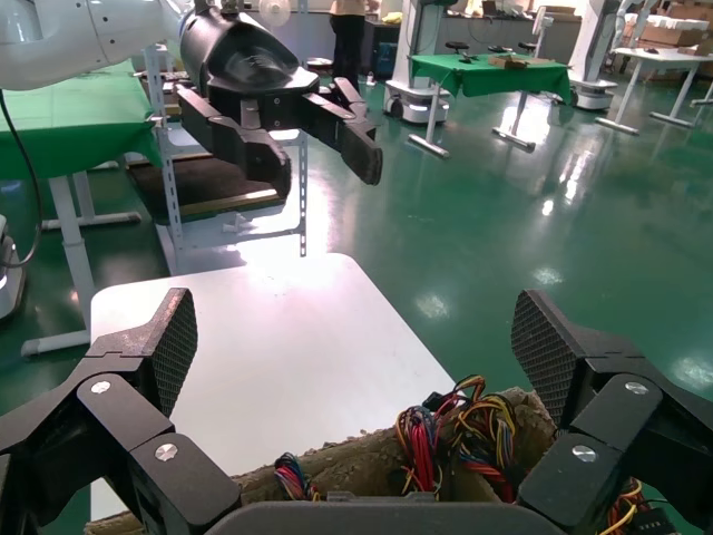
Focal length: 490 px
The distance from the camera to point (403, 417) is 42 cm.
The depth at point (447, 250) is 261 cm.
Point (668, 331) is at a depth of 214 cm.
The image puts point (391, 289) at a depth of 227 cm.
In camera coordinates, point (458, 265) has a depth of 248 cm.
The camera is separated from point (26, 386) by 152 cm.
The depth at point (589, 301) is 230 cm.
